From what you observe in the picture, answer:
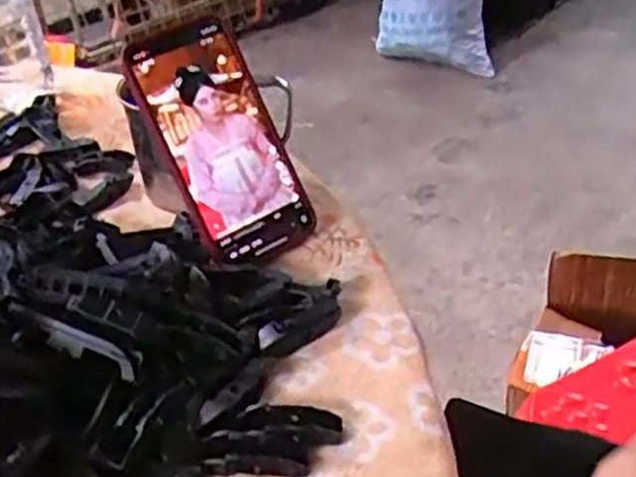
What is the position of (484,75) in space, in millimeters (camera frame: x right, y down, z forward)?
(462, -454, 2100)

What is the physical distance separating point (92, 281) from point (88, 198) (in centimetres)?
15.6

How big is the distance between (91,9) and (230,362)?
191.3cm

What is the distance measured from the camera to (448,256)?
5.376 ft

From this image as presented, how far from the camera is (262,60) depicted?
2035 mm

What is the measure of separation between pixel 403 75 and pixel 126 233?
1668 mm

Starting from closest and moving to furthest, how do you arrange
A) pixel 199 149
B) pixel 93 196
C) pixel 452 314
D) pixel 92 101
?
pixel 199 149 < pixel 93 196 < pixel 92 101 < pixel 452 314

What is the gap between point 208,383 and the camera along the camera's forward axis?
399mm

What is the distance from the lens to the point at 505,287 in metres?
1.568

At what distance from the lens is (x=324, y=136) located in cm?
184.6

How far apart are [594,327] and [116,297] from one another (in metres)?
1.013

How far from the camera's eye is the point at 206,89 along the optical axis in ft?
1.570

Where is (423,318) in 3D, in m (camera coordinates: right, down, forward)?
(0.201, 0.153, 1.476)

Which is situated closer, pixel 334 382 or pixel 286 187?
pixel 334 382

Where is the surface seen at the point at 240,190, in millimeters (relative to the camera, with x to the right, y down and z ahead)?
(-51, -31, 486)

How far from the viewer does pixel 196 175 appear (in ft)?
1.552

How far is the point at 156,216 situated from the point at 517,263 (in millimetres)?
1241

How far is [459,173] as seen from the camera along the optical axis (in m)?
1.836

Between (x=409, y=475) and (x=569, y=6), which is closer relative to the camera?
(x=409, y=475)

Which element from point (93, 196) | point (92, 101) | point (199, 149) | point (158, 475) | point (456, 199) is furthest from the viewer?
point (456, 199)

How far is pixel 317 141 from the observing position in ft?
6.029

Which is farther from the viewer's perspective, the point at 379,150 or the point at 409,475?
the point at 379,150

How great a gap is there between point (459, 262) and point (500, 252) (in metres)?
0.111
